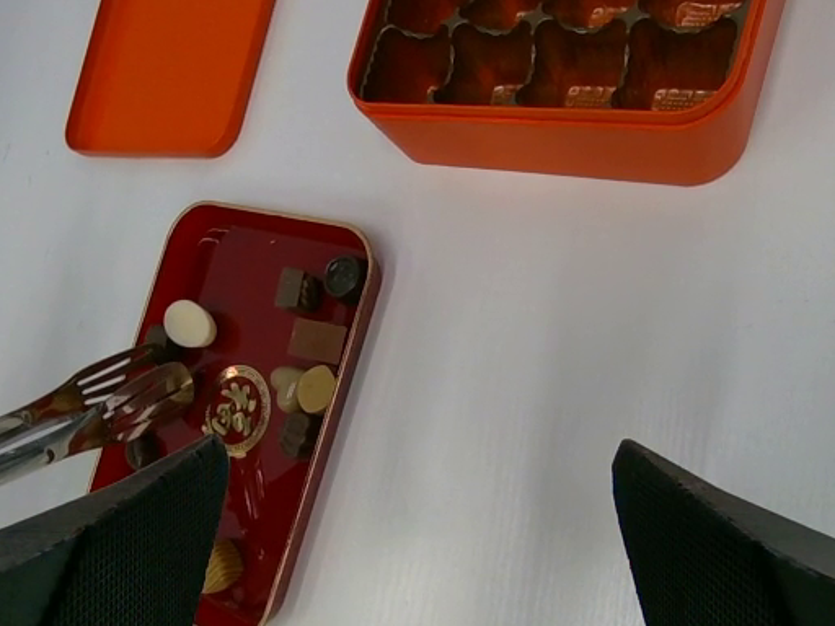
Prompt: With the orange box at (490, 93) as the goal, is the required motion of the red tray at (225, 255) to the left or to the right in the image?
A: left
B: right
Response: B: right

Prompt: Please state whether the orange box at (490, 93) is down or up from the red tray at (225, 255) in the image frame.
A: up
B: down
Response: A: up

